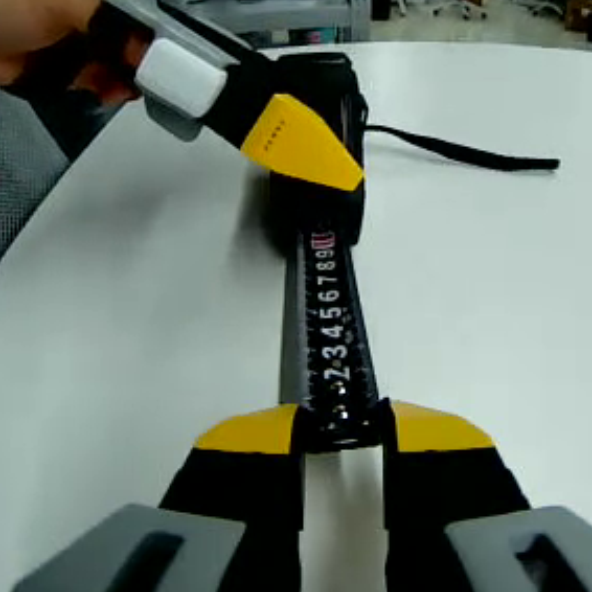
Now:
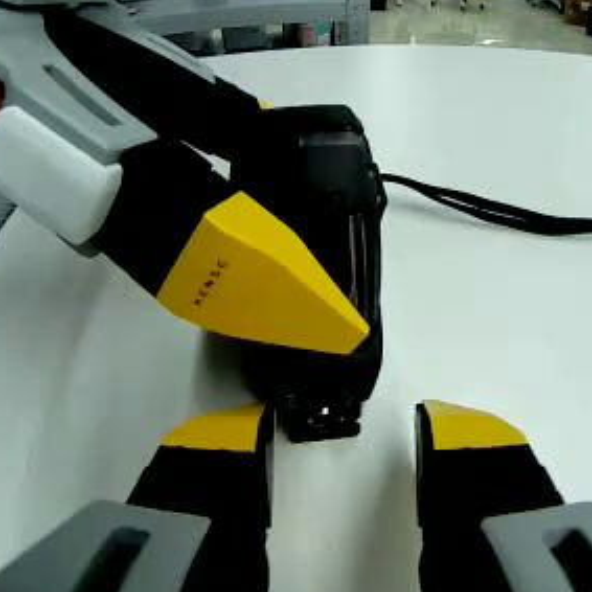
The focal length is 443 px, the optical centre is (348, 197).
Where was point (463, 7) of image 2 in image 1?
[465, 15]
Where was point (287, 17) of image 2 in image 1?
[293, 24]
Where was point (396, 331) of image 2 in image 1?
[381, 226]
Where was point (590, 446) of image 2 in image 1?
[532, 303]
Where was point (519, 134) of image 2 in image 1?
[490, 105]
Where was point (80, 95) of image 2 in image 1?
[183, 35]
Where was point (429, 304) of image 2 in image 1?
[407, 210]
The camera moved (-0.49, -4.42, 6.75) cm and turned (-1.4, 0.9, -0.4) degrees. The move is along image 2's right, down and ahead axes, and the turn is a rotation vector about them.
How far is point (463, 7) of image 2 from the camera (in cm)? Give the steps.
Match in image 1: (465, 15)
Lens distortion: too large to triangulate
Depth ≈ 408.5 cm
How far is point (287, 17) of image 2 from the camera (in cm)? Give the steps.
Match in image 1: (293, 24)
Lens distortion: too large to triangulate
Depth ≈ 88.5 cm
